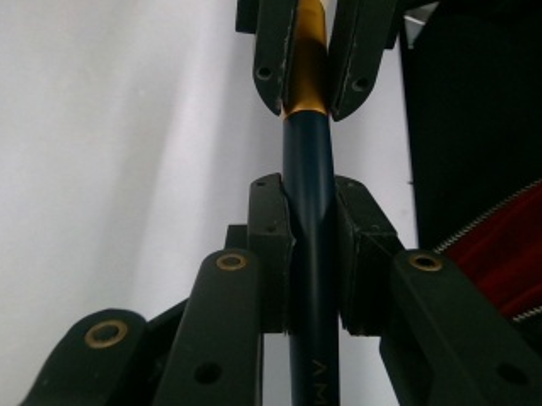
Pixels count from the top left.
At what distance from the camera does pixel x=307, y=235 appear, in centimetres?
8.0 centimetres
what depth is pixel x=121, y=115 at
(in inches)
6.4 inches
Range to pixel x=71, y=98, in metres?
0.159 metres
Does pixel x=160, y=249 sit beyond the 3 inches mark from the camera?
yes
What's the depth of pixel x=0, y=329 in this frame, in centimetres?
12.5 centimetres
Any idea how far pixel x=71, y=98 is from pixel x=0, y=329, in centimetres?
9.5 centimetres
